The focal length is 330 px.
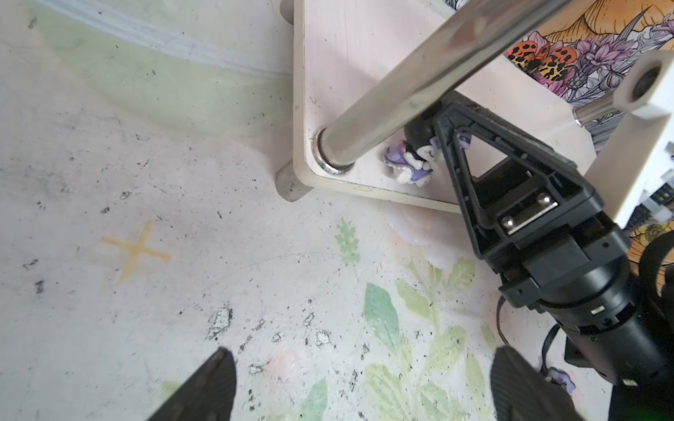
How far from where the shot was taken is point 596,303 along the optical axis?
18.1 centimetres

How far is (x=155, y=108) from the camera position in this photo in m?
0.216

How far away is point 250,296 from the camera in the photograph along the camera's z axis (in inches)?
8.65

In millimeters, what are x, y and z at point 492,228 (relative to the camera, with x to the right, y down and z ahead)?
(89, 9, 180)

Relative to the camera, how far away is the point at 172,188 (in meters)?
0.210

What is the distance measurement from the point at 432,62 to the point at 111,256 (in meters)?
0.185

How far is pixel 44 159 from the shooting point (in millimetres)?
182

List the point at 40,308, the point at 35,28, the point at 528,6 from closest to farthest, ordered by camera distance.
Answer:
the point at 528,6
the point at 40,308
the point at 35,28

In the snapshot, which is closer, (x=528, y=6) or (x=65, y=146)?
(x=528, y=6)

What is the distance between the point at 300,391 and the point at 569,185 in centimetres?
19.6

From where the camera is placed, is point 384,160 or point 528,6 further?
point 384,160

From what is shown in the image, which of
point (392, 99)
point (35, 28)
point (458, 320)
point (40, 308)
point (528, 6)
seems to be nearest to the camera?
point (528, 6)

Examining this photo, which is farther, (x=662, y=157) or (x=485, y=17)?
(x=662, y=157)

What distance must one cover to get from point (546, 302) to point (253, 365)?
18.4cm

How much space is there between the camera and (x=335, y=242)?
263 millimetres

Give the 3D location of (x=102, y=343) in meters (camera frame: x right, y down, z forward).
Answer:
(-0.113, 0.059, 0.178)

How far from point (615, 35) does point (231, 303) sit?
739 millimetres

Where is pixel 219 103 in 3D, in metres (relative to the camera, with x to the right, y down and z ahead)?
(-0.083, -0.073, 0.240)

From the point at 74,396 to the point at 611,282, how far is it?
10.94 inches

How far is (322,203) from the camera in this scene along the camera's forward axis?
0.871 feet

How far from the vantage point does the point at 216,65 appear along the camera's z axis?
245 mm

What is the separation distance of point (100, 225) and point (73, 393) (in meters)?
0.073

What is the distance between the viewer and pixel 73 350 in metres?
0.172
